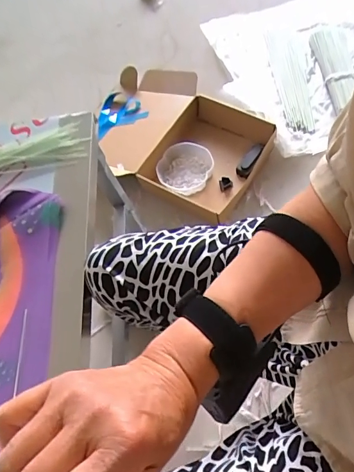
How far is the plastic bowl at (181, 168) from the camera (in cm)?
113.5
